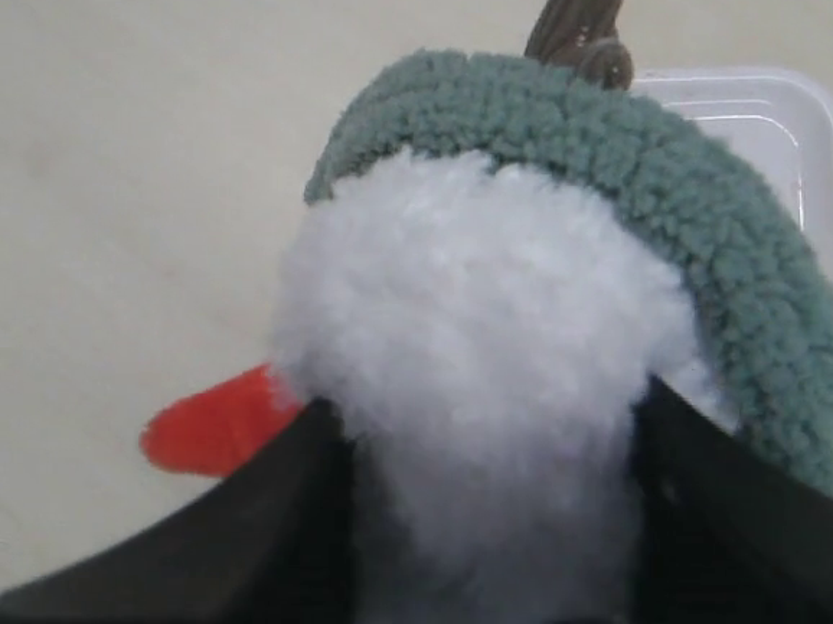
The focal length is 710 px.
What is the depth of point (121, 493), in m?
0.288
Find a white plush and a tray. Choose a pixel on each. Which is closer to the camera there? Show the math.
White plush: pixel (479, 314), depth ≈ 9.7 cm
Tray: pixel (776, 118), depth ≈ 29.2 cm
Comparison: 9.7 < 29.2
Answer: white plush
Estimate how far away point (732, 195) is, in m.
0.111
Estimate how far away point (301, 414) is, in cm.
9.8
